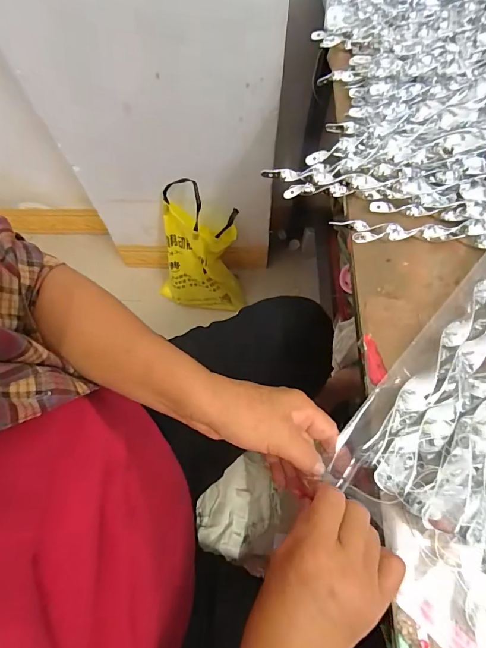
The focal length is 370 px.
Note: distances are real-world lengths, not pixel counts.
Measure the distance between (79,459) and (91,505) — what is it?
33 millimetres

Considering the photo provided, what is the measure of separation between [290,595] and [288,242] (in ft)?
3.52

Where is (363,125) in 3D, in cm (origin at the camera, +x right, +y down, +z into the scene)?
(13.3, -22.0, 40.6)

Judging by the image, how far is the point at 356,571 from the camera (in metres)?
0.23

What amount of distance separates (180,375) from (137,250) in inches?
35.97

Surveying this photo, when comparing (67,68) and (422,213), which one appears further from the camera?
(67,68)

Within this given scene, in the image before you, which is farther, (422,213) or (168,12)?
(168,12)

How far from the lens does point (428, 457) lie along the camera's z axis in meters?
0.29

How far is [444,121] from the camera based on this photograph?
1.241ft

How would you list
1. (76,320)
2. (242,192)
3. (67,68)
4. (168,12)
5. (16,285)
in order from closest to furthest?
(16,285)
(76,320)
(168,12)
(67,68)
(242,192)

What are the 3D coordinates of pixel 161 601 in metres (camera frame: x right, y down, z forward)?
(-0.061, 0.207, 0.273)

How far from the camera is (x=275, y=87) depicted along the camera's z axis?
62.2cm

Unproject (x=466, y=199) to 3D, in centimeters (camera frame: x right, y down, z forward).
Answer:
(22.3, -12.5, 36.6)

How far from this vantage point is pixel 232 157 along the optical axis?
2.551 ft

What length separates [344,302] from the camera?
0.99m

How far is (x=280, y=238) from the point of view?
119.7cm

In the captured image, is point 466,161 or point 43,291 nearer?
point 43,291

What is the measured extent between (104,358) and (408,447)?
0.27 meters

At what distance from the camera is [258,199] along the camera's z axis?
87.7 centimetres

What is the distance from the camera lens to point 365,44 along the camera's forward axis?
17.79 inches

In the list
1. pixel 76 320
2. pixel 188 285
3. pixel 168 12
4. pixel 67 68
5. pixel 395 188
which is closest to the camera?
pixel 76 320

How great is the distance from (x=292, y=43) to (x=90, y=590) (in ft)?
2.52

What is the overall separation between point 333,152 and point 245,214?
0.54 metres
